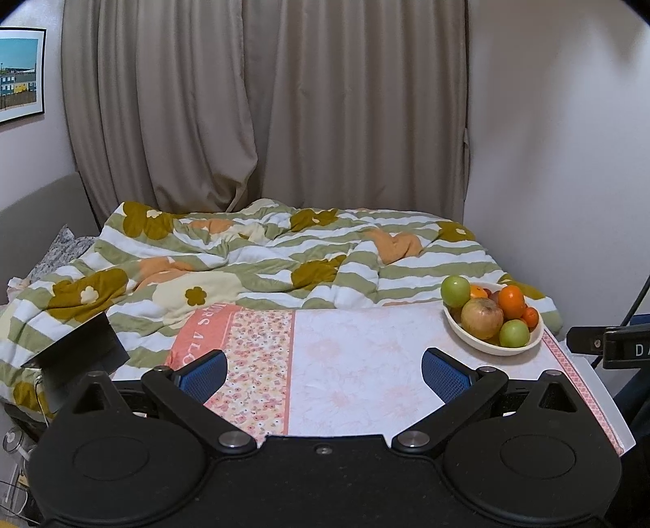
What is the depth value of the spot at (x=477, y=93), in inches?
It's roughly 44.7 inches from the lens.
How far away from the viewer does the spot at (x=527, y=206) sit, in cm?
It's 98.4 centimetres away.
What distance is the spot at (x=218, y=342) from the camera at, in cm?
47.0 centimetres from the camera.
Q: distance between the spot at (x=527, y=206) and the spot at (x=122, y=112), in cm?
About 192.3 centimetres, straight-line.
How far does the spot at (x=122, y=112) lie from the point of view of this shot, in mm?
1106 millimetres from the camera.
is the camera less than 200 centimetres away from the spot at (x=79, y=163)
yes
